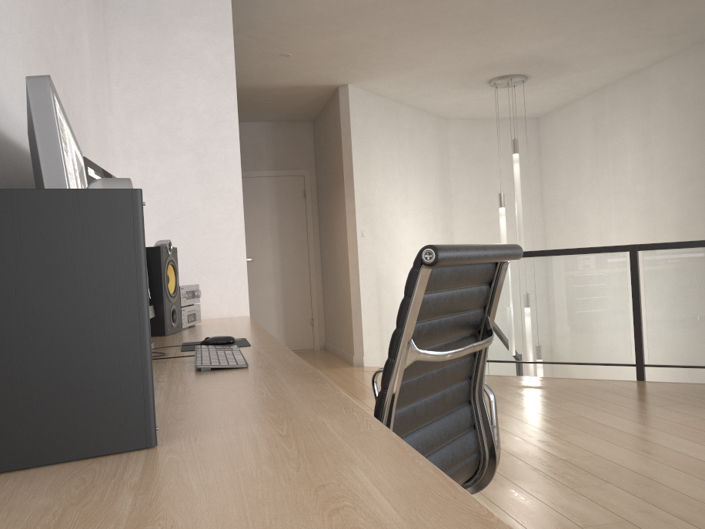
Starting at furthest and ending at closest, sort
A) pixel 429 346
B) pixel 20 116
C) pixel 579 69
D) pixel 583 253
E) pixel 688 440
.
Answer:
1. pixel 579 69
2. pixel 583 253
3. pixel 688 440
4. pixel 20 116
5. pixel 429 346

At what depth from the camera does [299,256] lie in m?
8.01

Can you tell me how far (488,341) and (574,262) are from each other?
161 inches

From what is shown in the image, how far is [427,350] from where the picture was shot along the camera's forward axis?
1259 mm

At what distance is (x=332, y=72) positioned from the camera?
20.0ft

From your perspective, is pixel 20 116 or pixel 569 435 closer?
pixel 20 116

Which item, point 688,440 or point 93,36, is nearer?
point 93,36

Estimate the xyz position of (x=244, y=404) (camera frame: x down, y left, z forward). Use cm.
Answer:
(23, 18, 110)

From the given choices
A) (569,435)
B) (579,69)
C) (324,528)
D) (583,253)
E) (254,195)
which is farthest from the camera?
(254,195)

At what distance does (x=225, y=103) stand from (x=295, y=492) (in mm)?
2906

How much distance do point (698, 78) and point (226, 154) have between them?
4604 mm

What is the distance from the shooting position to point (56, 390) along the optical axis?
2.62 feet

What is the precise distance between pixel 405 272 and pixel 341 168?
55.1 inches

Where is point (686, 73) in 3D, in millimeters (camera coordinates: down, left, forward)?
(-1690, -2953, 6113)

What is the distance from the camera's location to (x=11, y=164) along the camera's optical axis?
1398 mm

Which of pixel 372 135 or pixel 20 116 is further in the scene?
pixel 372 135

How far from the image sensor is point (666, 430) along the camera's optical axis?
11.9 ft

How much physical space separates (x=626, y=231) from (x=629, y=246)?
216cm

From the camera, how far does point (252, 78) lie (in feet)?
20.1

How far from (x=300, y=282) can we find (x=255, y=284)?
1.74 feet

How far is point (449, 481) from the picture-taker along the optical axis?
662 mm

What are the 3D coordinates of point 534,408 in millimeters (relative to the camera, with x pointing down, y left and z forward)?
(908, -1147, 4321)

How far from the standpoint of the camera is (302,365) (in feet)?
4.98
